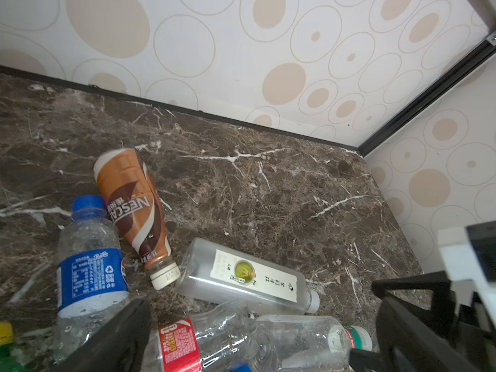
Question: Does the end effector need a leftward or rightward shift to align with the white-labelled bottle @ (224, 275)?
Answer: left

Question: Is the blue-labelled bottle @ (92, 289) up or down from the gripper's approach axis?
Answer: down

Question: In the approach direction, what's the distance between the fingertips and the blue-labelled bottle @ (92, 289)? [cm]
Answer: 8cm

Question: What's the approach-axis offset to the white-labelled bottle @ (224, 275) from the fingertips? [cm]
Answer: 14cm

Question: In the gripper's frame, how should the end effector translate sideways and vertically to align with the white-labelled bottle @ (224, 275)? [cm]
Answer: 4cm left, 13cm down

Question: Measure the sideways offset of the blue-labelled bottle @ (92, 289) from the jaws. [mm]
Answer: 151mm left

